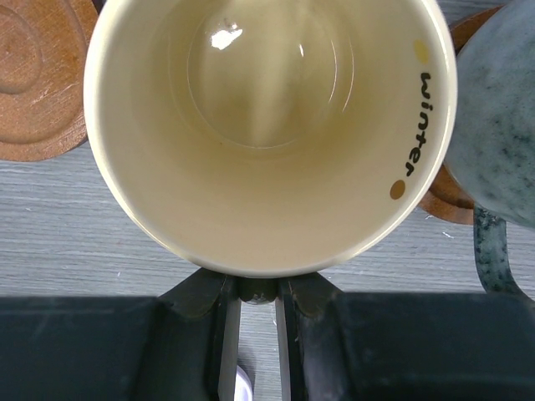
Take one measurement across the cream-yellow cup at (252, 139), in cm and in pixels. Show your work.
Actual size: about 8.7 cm
Endpoints: (89, 139), (450, 139)
Size in the image = 450 - 89 = 361 px
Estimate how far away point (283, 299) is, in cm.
7.9
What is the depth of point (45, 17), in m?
0.15
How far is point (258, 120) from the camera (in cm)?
15.4
